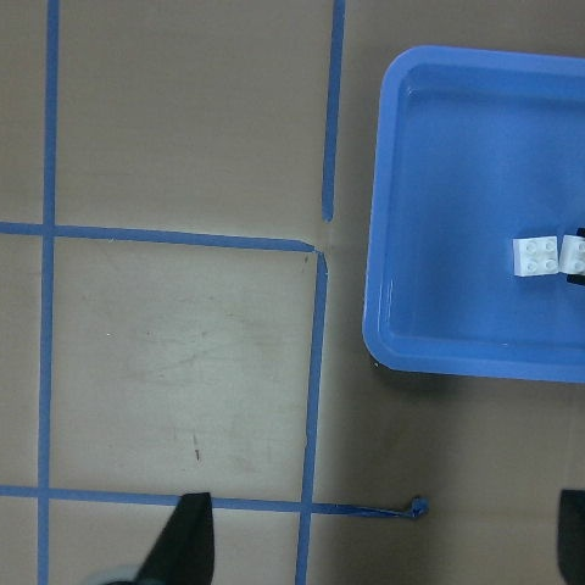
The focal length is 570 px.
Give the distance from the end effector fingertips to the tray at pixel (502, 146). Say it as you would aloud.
Forty centimetres
